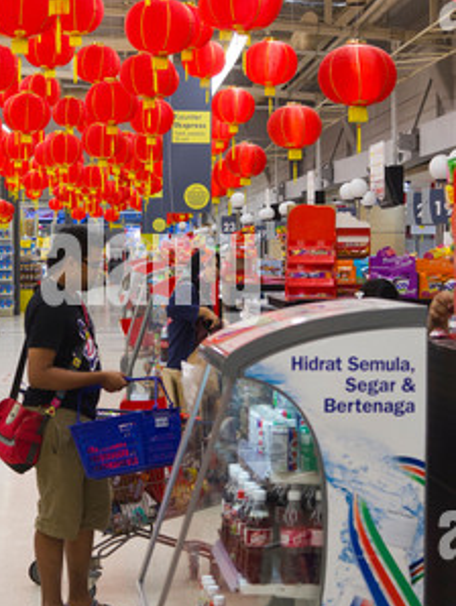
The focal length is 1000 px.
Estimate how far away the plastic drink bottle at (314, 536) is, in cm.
260.2
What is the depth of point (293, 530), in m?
2.699
